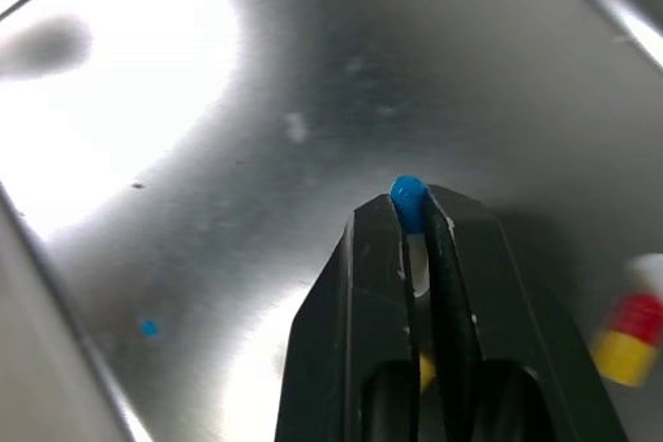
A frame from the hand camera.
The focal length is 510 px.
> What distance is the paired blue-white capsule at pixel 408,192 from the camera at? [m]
0.103
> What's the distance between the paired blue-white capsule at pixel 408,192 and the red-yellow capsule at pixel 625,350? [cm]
5.9
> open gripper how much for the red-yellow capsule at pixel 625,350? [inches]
0.4
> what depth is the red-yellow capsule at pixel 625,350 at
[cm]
10.8
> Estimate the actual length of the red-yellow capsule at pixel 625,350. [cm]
2.1
